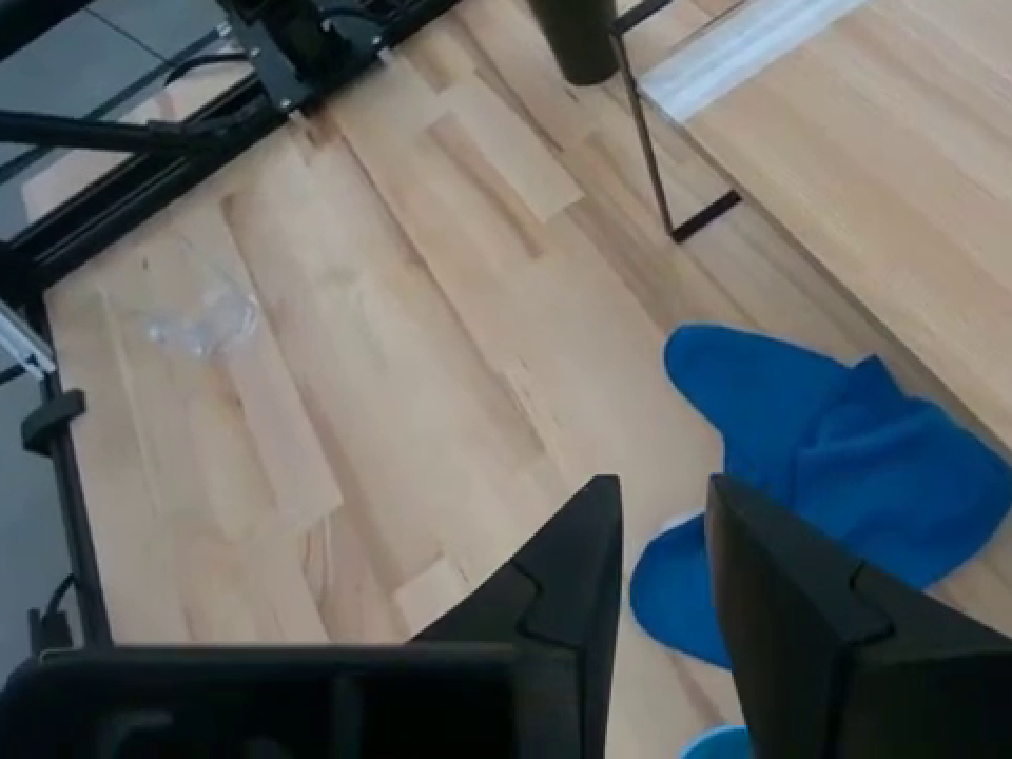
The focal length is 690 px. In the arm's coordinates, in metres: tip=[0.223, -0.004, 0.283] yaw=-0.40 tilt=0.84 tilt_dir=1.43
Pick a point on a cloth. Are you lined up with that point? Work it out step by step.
Cloth: pixel (846, 475)
Where the gripper would land if lowered straight down: (780, 648)
Offset right in the picture ≈ 0.045 m
Offset up in the picture ≈ 0.087 m
Picture right, in the arm's axes = (cos(yaw), sin(yaw)) = (cos(-0.40), sin(-0.40)) = (0.921, -0.389)
Picture up, in the arm's axes = (-sin(yaw), cos(yaw)) = (0.389, 0.921)
Move = offset right × picture right + offset up × picture up = 0.045 × (0.921, -0.389) + 0.087 × (0.389, 0.921) = (0.075, 0.063) m
Goal = tip + move = (0.223, -0.004) + (0.075, 0.063) = (0.298, 0.059) m
Distance to move = √(0.075² + 0.063²) = 0.098 m
Lined up (within 0.02 m)? 0.098 ≥ 0.02, so no
